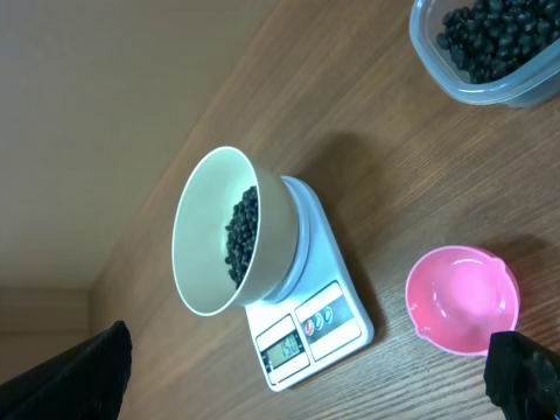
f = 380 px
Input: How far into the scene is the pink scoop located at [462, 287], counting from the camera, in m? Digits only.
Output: 0.273
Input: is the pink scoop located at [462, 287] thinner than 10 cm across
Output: Yes.
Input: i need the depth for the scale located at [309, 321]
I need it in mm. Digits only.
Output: 369
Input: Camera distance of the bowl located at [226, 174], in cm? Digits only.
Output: 41.9
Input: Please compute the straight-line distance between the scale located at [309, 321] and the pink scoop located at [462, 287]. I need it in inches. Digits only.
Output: 6.2
